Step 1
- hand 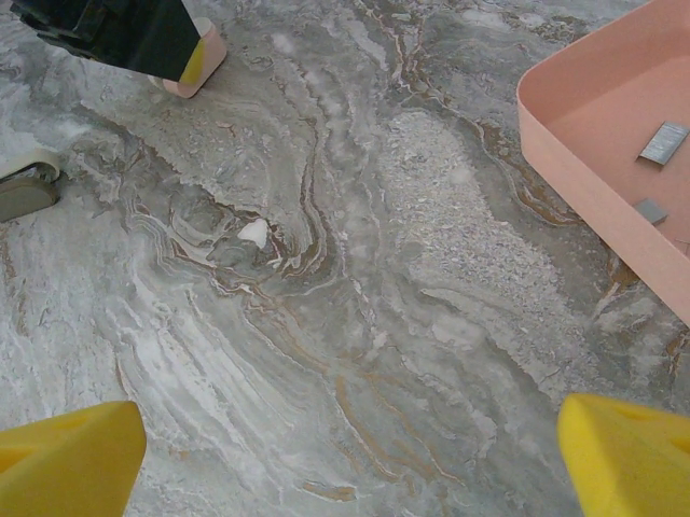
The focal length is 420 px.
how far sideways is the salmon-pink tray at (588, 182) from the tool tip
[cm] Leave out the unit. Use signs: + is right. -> 10.4
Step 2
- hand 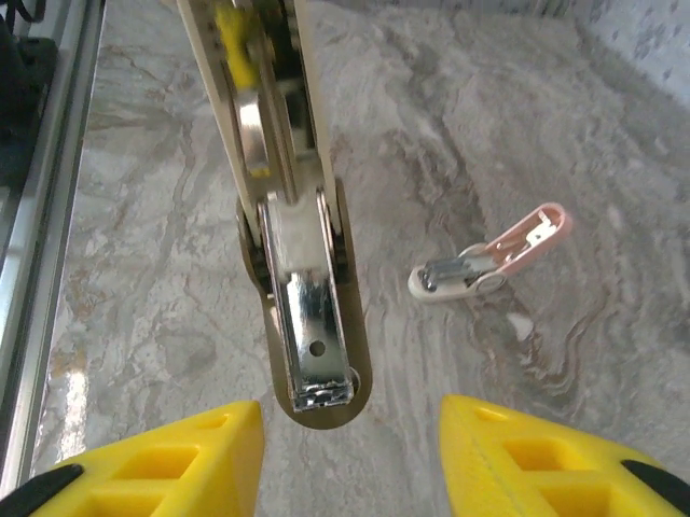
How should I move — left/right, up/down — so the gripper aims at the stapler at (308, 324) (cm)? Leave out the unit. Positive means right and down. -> [-1.1, -1.1]
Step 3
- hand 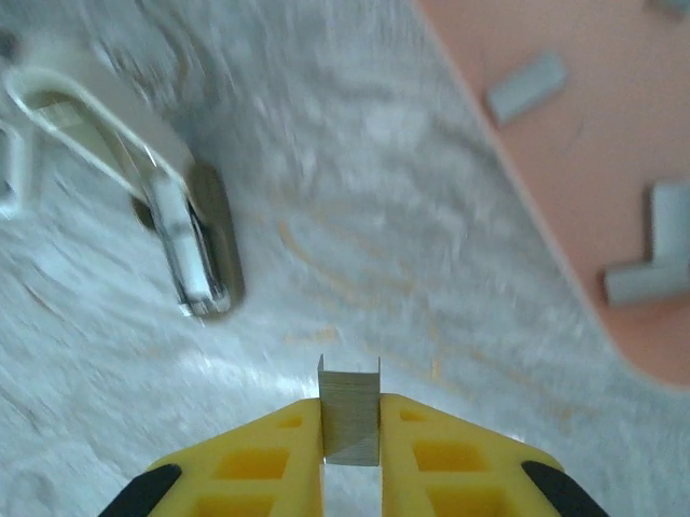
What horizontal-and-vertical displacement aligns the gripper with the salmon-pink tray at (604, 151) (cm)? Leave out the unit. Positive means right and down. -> [9.0, -4.4]
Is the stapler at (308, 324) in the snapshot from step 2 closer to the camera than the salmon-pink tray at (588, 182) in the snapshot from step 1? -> yes
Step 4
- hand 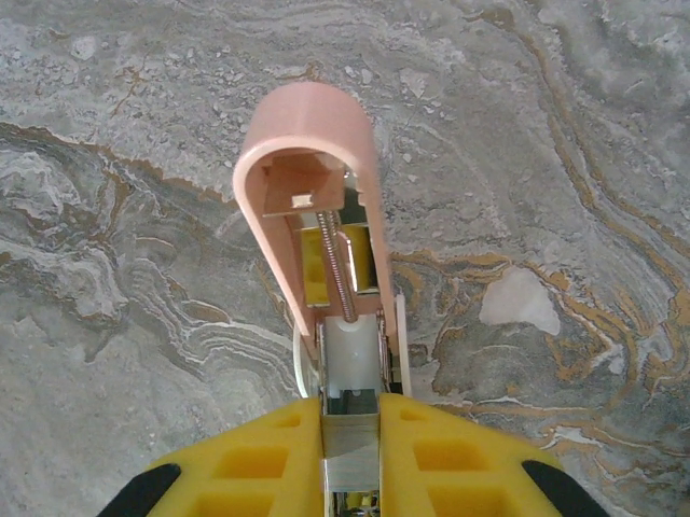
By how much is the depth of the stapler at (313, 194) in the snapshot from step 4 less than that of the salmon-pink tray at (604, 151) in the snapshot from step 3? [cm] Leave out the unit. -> 8.1
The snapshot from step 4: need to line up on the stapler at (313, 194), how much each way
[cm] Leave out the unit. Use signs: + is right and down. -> [-0.6, -5.3]
